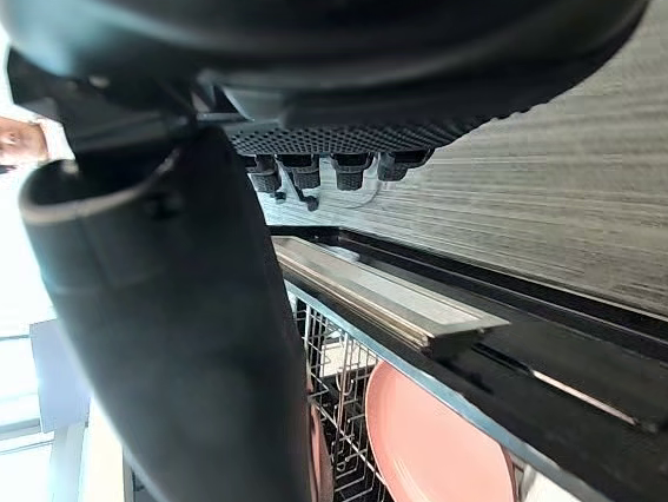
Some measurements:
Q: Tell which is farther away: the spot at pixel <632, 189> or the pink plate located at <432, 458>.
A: The spot at pixel <632, 189>
